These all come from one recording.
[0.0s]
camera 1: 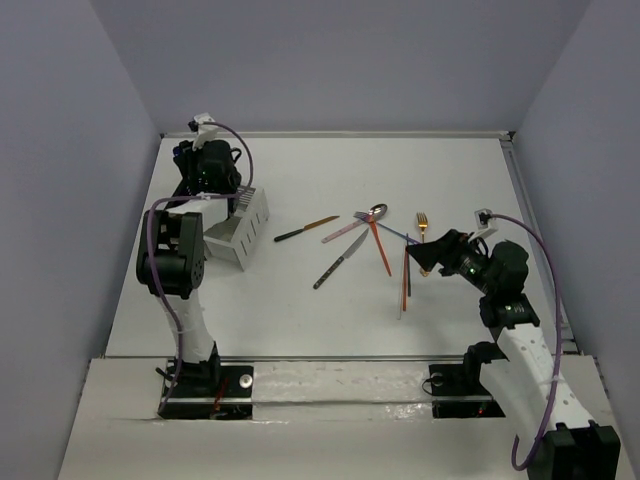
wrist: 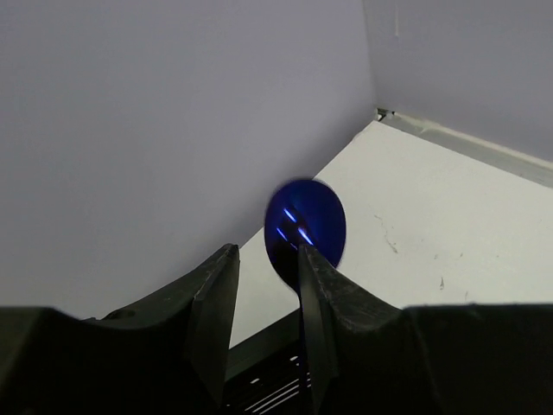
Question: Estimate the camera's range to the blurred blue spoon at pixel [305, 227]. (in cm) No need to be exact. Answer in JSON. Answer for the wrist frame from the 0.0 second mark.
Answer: {"result_cm": 16}

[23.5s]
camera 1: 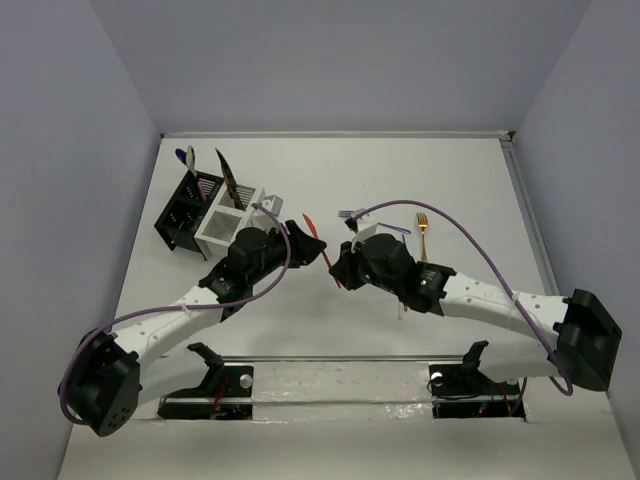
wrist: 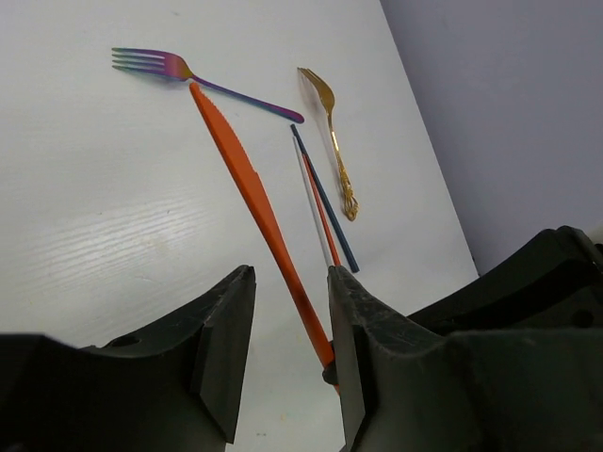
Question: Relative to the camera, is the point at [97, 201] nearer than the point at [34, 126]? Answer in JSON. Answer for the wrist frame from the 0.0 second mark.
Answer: {"result": false}

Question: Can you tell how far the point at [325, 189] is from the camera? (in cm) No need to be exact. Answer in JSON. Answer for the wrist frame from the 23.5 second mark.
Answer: {"result_cm": 44}

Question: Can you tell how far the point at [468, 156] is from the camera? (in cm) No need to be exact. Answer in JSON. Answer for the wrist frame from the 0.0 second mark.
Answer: {"result_cm": 36}

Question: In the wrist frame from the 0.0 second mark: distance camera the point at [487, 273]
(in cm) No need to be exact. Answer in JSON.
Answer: {"result_cm": 28}

